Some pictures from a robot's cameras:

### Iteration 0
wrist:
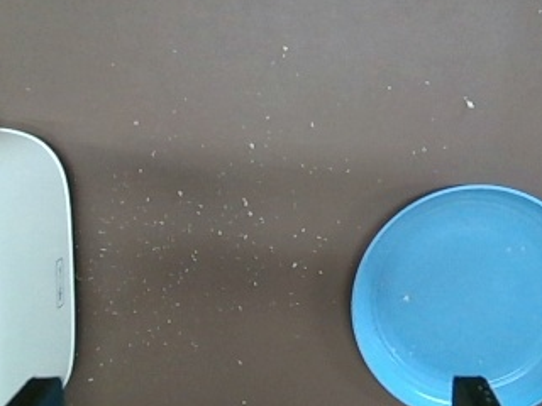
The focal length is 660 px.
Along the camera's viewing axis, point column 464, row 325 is 0.548 m out.
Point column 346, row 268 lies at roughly 0.549 m from the camera.

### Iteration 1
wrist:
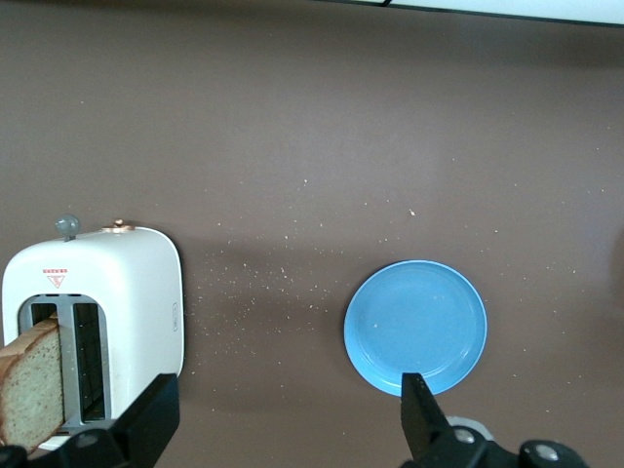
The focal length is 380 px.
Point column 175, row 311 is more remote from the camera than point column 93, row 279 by 0.131 m.
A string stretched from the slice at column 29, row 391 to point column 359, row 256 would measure 0.391 m.

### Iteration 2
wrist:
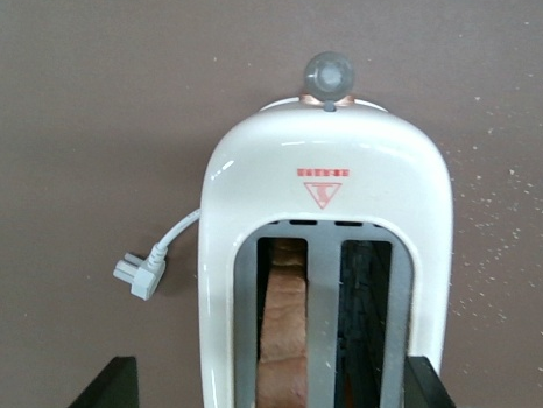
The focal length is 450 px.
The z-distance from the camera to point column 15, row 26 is 0.365 m.
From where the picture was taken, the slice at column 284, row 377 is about 0.171 m away.
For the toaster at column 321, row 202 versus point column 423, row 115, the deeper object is point column 423, row 115.
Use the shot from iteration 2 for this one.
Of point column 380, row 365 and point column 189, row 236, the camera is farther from point column 189, row 236.

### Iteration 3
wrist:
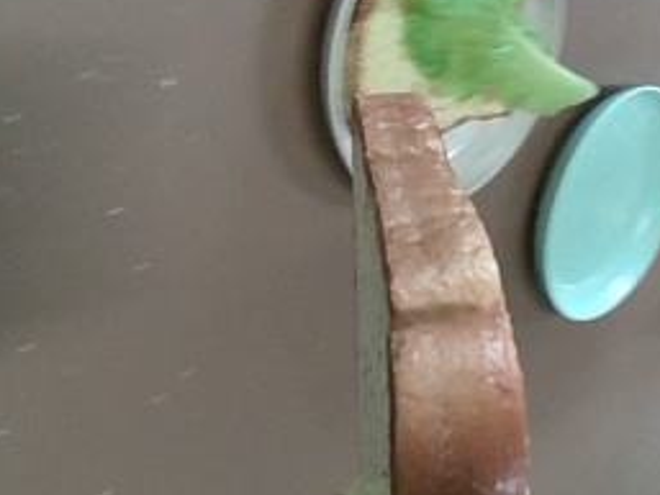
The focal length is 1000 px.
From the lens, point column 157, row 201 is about 0.506 m away.
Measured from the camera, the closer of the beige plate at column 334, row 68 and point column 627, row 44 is the beige plate at column 334, row 68.
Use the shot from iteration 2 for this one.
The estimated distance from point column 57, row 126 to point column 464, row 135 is 0.332 m.
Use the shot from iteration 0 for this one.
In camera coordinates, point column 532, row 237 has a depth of 0.527 m.

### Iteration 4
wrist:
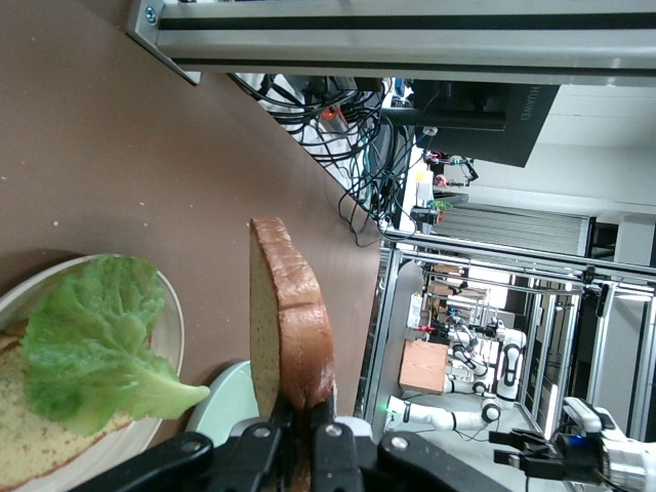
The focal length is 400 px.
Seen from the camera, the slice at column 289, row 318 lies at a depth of 0.141 m.
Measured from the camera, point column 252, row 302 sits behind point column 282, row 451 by 0.092 m.
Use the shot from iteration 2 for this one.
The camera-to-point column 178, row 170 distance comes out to 0.381 m.
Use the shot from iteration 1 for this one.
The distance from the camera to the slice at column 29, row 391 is 0.340 m.
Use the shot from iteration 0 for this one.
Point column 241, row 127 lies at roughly 0.529 m from the camera.
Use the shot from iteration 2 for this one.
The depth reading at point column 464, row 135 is 0.352 m.
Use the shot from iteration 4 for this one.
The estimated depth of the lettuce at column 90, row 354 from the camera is 0.270 m.
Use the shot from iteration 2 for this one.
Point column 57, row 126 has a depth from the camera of 0.381 m.
